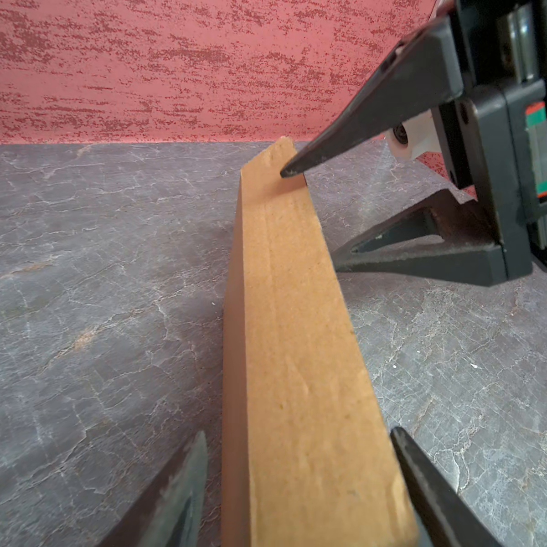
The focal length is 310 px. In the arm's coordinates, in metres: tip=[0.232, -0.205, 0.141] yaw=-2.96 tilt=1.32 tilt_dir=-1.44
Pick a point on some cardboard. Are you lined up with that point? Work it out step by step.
Cardboard: at (313, 487)
Where the gripper would land, going straight down: (293, 449)
Error right in the picture ≈ 0.001 m
Error up in the picture ≈ -0.013 m
Picture right, in the arm's axes = (cos(yaw), sin(yaw)) = (cos(-2.96), sin(-2.96)) = (-0.984, -0.181)
Picture up, in the arm's axes = (-sin(yaw), cos(yaw)) = (0.181, -0.984)
Move = error right × picture right + error up × picture up = 0.001 × (-0.984, -0.181) + (-0.013) × (0.181, -0.984) = (-0.003, 0.013) m
Target = tip + move = (0.232, -0.205) + (-0.003, 0.013) = (0.229, -0.192) m
Length of the move = √((-0.003)² + 0.013²) = 0.013 m
Lined up (within 0.02 m)? 0.013 < 0.02, so yes
